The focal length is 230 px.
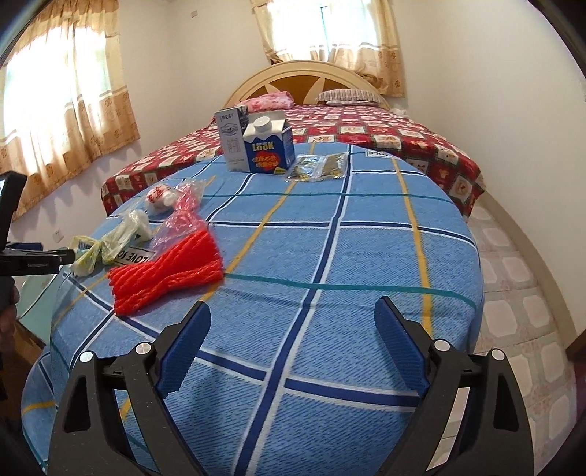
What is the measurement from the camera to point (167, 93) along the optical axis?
207.4 cm

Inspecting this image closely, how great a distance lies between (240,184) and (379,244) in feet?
0.833

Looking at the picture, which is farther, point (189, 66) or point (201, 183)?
point (189, 66)

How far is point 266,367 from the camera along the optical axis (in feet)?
0.369

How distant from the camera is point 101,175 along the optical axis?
1.495 meters

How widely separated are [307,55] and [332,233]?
2.699 metres

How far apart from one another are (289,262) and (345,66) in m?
2.687

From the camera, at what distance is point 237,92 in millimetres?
2268

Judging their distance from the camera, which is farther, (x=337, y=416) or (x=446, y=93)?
(x=446, y=93)

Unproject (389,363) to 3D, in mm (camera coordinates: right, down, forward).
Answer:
(54, 66, 100)

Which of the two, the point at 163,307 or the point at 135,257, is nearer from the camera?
the point at 163,307

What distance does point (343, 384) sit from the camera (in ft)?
0.316

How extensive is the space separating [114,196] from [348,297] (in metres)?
1.283

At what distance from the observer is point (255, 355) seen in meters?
0.120

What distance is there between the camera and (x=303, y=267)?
186 mm

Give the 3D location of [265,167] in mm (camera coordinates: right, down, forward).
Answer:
(-45, -133, 395)

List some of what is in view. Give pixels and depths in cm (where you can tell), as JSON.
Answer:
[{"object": "red mesh net", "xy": [167, 273]}, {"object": "blue carton", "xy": [269, 147], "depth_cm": 37.1}, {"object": "yellow-and-clear plastic bag", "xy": [86, 253]}, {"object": "pink plastic bag", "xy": [183, 216], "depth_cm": 22.9}]

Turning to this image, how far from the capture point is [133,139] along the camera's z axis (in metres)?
1.727
